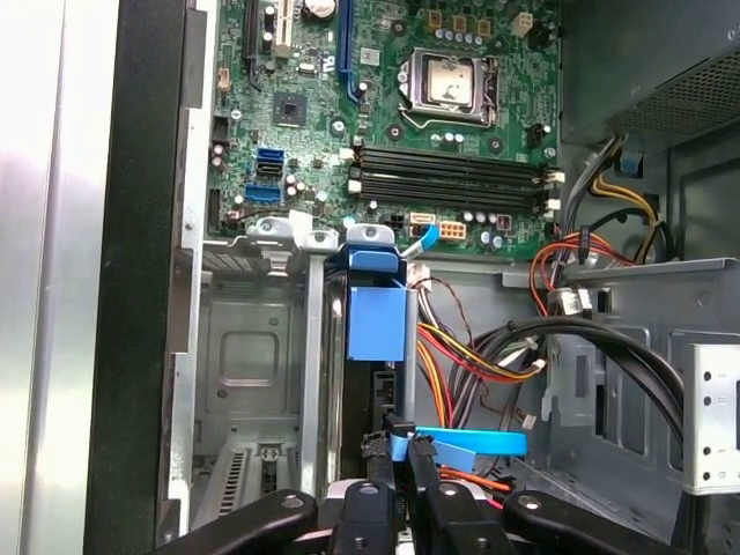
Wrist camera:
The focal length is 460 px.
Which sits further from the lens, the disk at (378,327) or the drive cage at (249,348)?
The drive cage
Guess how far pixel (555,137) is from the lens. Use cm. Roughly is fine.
35 centimetres
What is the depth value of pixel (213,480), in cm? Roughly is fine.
24 centimetres
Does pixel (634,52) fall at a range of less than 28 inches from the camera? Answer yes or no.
Yes
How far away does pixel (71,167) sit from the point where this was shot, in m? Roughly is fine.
0.13 metres
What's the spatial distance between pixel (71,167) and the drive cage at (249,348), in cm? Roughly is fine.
19 centimetres
